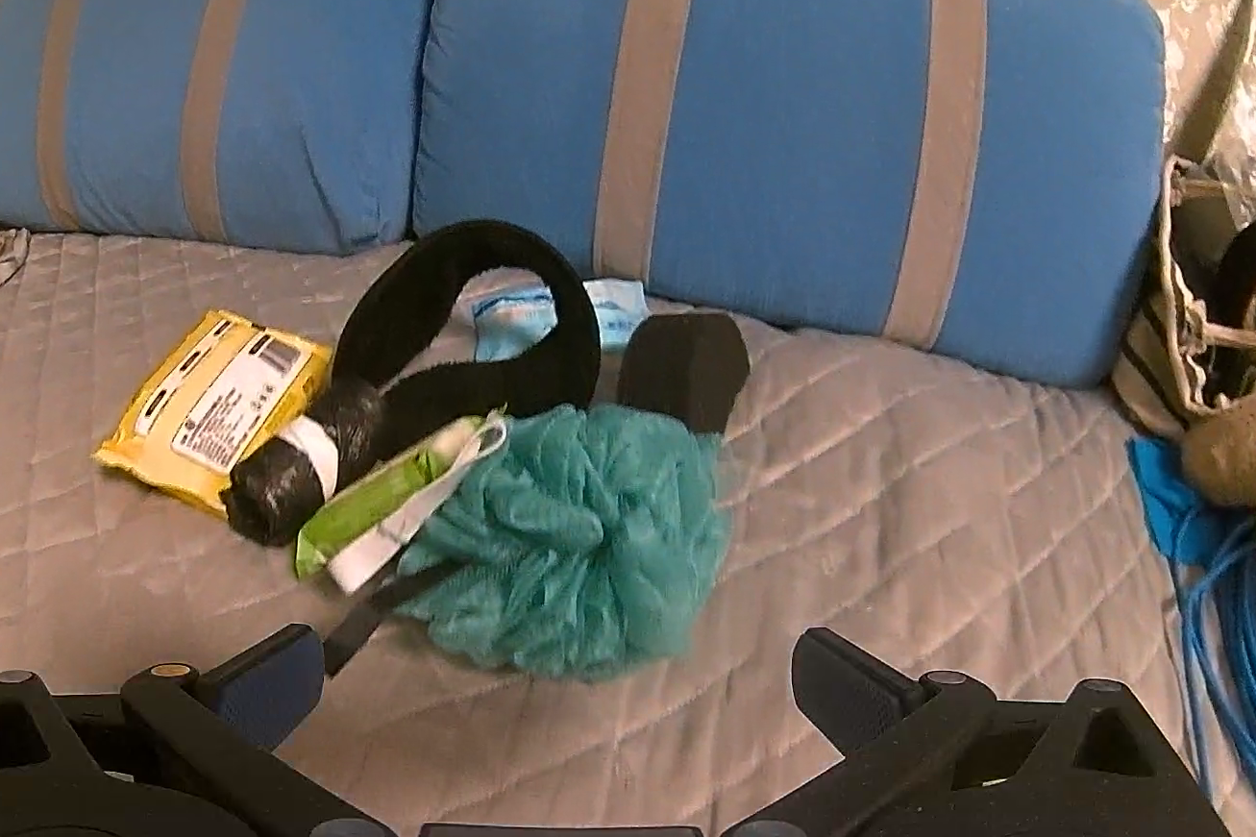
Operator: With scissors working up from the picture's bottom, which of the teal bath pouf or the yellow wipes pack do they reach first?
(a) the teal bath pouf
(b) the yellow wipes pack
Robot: a
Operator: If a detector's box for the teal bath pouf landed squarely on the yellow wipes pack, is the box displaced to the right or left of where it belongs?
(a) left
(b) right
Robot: a
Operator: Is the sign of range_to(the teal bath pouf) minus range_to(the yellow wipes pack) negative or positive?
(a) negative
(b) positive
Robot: a
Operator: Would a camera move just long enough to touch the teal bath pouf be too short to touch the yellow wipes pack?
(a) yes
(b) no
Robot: a
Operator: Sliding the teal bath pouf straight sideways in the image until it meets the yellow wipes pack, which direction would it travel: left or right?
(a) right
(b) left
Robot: b
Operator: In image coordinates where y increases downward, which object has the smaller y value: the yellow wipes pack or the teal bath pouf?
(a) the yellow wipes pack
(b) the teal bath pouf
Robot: a
